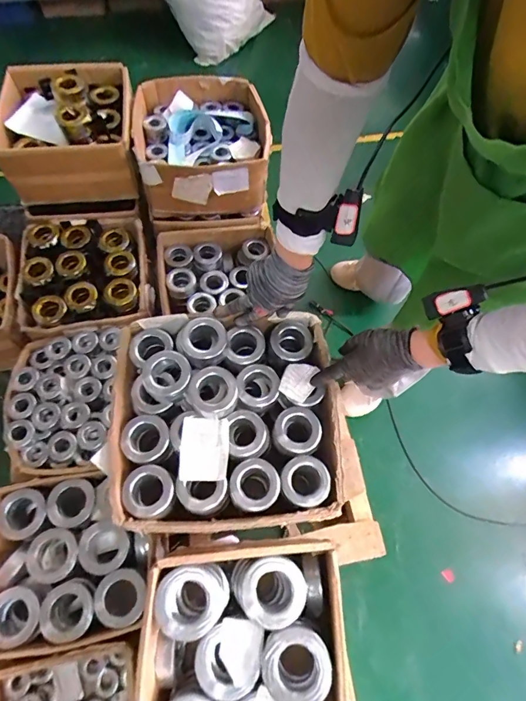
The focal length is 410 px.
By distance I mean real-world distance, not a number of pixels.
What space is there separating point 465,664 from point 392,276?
1013 millimetres

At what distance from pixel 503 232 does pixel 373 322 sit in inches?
39.23

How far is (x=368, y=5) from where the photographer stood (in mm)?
297

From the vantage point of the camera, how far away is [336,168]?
0.46 meters

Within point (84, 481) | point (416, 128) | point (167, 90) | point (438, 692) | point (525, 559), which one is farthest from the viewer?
point (167, 90)

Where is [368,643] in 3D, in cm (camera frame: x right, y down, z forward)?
(27.2, 75.1, 104.7)

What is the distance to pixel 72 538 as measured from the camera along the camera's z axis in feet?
2.79

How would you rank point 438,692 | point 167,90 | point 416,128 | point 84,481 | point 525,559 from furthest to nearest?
point 167,90 > point 525,559 > point 438,692 > point 84,481 > point 416,128

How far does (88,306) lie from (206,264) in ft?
1.15

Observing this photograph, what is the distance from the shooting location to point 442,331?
491mm

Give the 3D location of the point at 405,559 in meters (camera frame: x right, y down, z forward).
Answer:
(0.396, 0.578, 1.130)

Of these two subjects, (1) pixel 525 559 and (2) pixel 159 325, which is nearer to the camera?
(2) pixel 159 325

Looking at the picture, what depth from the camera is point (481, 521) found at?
1.19m

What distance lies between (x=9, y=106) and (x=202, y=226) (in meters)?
0.65

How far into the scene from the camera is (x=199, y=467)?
0.58 meters

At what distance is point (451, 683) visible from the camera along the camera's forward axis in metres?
1.00

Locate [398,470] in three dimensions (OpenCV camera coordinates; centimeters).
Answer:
(40.4, 35.7, 121.3)

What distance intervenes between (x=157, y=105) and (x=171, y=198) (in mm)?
396

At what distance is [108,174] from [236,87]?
0.52 m

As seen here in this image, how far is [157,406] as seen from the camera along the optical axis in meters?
0.61

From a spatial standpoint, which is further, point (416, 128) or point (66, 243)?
point (66, 243)

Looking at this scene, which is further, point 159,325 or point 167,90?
point 167,90

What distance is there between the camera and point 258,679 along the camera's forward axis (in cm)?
66.2
